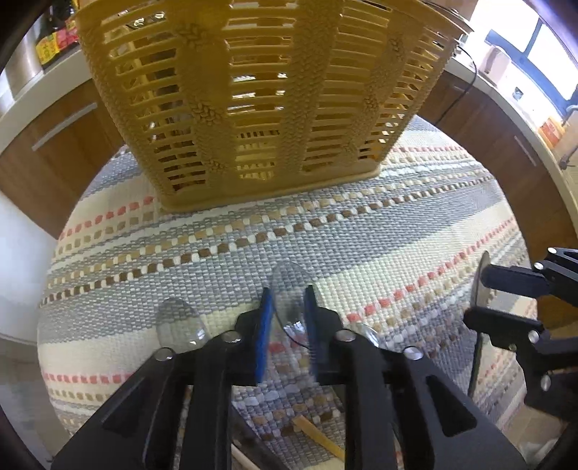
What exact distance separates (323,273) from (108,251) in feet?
0.517

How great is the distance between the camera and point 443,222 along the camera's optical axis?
172 mm

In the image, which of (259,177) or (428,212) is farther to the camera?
(428,212)

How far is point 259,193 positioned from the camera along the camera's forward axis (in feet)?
0.496

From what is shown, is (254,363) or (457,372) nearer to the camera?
(254,363)

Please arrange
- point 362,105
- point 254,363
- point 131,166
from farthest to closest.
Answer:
point 131,166, point 362,105, point 254,363

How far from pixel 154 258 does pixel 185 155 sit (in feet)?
0.237

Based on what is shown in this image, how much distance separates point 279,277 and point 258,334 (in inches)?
2.14

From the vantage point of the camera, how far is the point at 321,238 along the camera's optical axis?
0.491 ft

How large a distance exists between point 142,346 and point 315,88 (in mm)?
174

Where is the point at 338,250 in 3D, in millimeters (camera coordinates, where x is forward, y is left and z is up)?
(148, -34, -7)

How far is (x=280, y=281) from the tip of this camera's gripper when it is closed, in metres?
0.011

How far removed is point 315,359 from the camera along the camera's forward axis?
0.071m

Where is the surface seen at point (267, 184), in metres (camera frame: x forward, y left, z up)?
(0.145, 0.014, 0.037)

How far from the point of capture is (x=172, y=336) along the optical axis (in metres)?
0.113

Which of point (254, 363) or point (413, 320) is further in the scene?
point (413, 320)

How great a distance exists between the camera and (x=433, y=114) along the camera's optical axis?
1.738 feet

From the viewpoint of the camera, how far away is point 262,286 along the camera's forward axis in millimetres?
133

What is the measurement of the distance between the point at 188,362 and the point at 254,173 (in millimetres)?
111

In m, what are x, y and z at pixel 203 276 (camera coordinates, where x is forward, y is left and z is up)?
(0.130, 0.053, -0.023)

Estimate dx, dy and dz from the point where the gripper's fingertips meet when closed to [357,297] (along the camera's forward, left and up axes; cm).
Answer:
(0.6, -4.5, -0.3)

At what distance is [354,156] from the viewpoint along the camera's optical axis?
0.473 feet

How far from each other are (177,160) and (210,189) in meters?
0.033

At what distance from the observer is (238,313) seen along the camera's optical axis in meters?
0.125

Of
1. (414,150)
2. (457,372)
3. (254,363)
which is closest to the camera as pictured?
(254,363)

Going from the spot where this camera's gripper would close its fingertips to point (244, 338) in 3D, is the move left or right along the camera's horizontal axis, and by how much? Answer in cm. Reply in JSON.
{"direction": "left", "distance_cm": 1.8}

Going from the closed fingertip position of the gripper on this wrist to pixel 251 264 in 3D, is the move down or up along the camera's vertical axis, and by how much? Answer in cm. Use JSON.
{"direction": "up", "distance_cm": 1.9}
